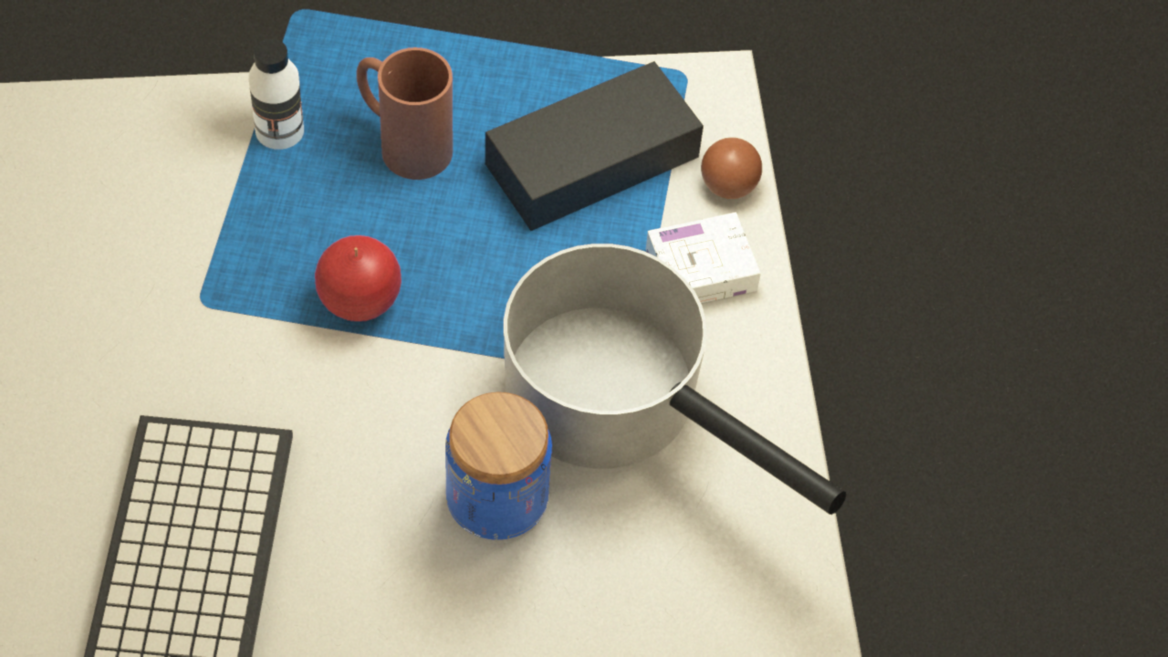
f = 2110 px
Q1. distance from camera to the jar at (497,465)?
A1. 5.5 ft.

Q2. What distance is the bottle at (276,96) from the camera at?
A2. Close to 6.2 ft.

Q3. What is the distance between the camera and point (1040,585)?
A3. Estimated at 8.1 ft.

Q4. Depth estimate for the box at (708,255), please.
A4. That's 6.2 ft.

